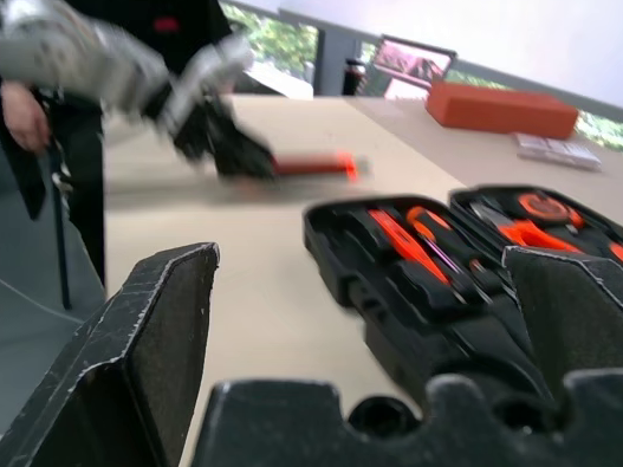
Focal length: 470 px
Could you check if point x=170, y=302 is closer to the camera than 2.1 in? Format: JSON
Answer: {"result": false}
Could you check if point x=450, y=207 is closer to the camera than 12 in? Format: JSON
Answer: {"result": false}
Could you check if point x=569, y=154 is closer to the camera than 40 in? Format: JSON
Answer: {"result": true}
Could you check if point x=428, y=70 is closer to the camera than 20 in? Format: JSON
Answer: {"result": false}
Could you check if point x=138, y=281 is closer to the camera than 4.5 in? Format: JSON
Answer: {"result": true}
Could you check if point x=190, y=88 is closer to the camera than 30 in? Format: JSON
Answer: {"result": true}
